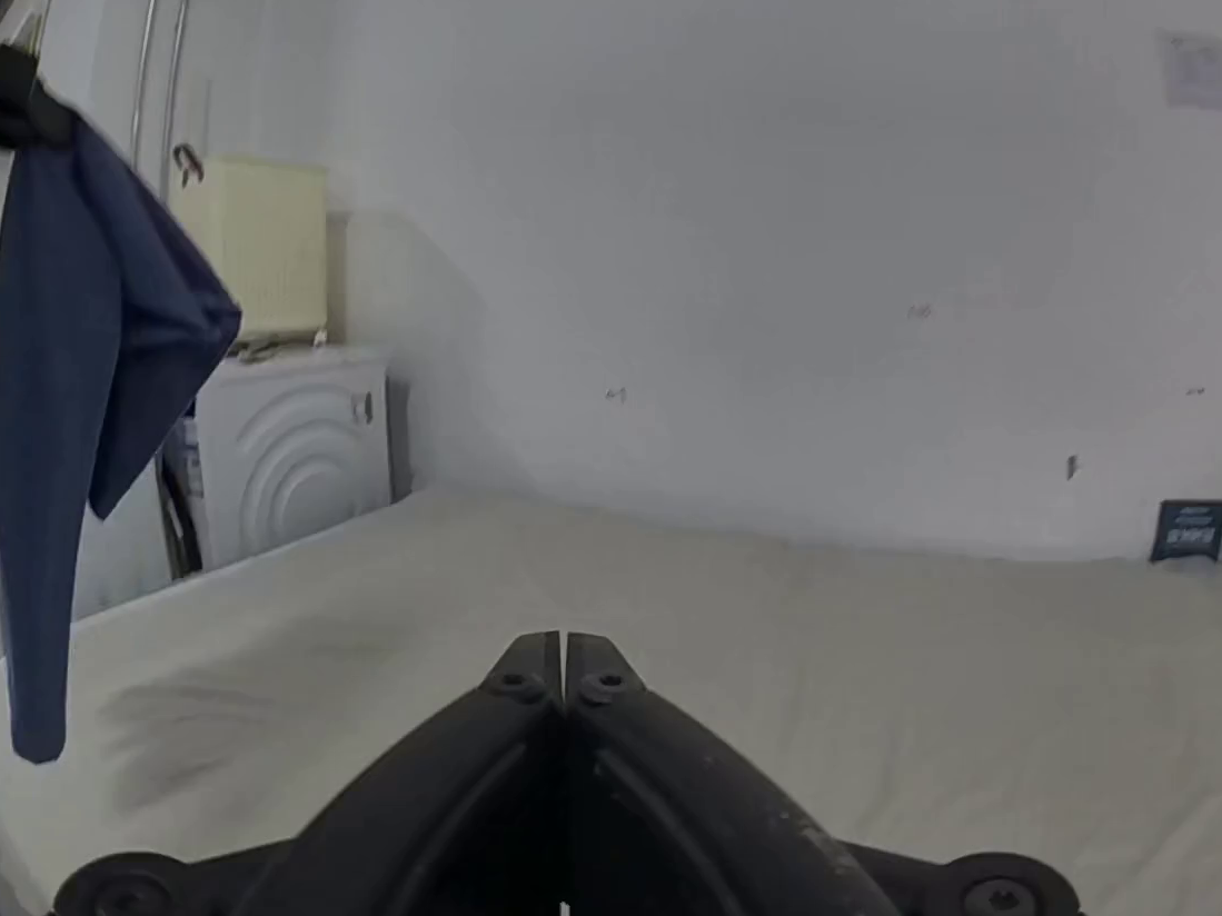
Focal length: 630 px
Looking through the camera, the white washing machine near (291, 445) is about 131.0 cm away.
